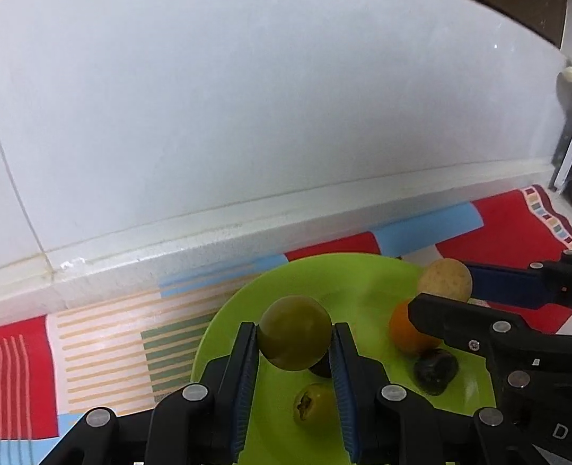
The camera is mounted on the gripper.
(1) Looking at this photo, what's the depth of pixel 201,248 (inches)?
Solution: 9.5
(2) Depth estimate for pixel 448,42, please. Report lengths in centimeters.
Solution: 22.7
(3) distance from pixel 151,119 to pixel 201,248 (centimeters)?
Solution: 10.3
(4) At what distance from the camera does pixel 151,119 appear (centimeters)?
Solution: 18.3
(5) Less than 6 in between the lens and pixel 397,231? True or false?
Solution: False
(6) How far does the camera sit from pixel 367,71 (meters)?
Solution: 0.222
